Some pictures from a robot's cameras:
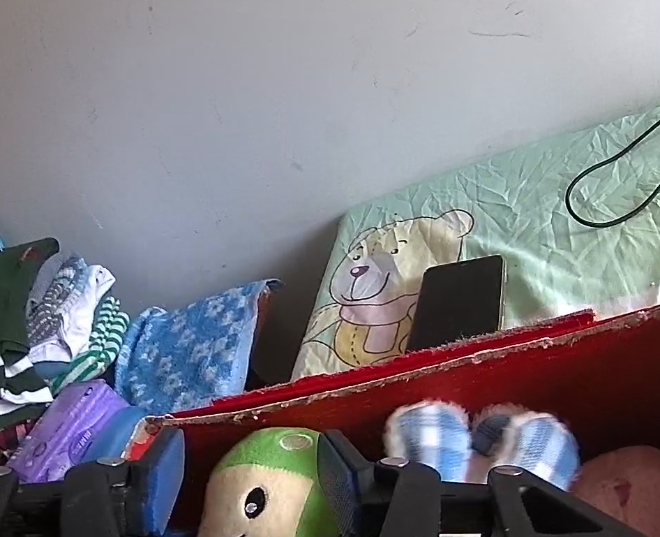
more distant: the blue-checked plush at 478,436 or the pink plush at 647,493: the blue-checked plush
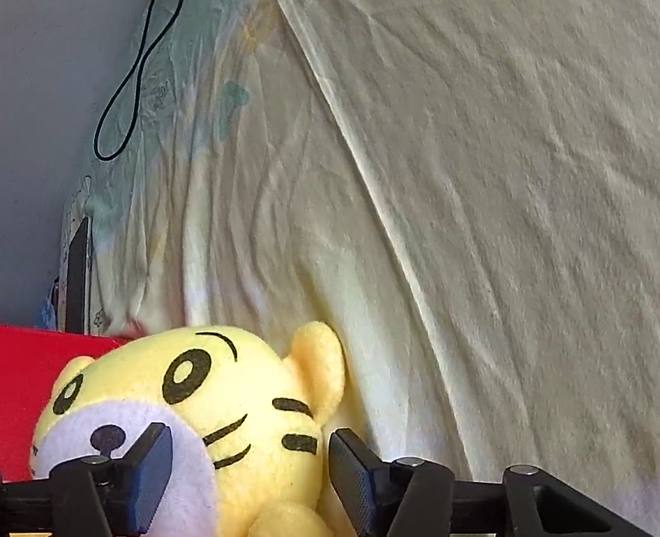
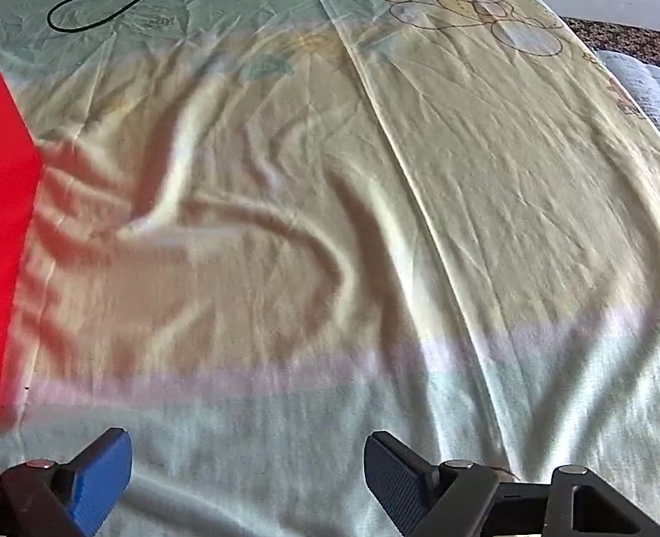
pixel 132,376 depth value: 22 cm
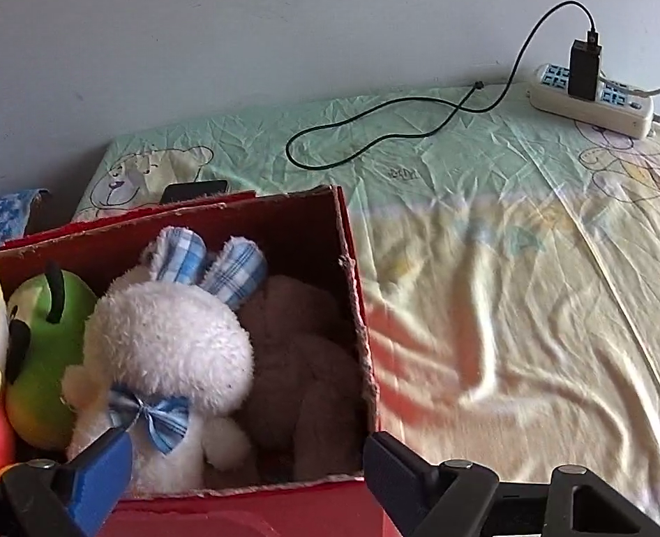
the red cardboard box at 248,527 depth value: 21 cm
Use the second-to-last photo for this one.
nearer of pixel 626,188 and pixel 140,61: pixel 626,188
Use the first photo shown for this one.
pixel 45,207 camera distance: 73 cm
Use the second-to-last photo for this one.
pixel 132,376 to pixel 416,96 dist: 26 cm
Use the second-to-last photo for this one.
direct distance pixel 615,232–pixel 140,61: 37 cm
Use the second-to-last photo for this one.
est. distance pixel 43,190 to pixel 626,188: 38 cm
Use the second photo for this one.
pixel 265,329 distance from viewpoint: 22 cm
